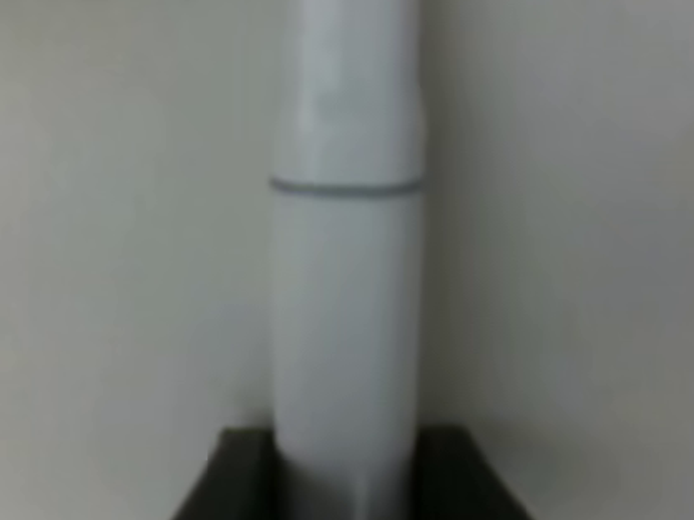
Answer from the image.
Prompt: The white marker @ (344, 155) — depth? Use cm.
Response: 10.2 centimetres.

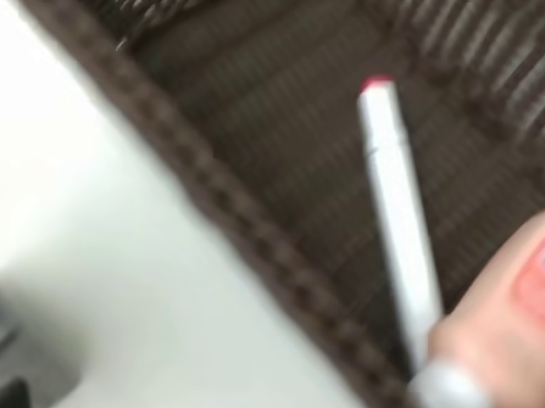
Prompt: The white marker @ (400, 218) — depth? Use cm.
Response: 33.5 centimetres.

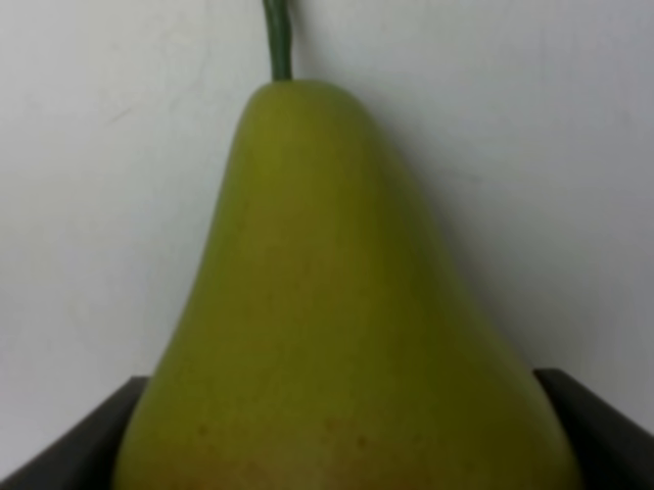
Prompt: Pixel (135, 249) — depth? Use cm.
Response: 12.4 centimetres.

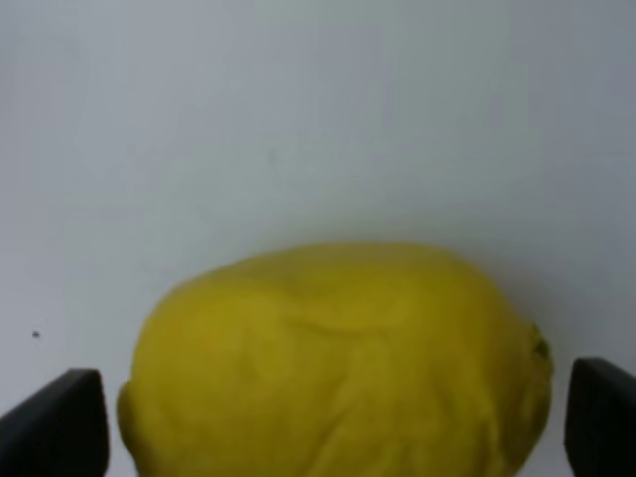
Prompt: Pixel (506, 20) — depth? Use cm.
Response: 13.7 centimetres.

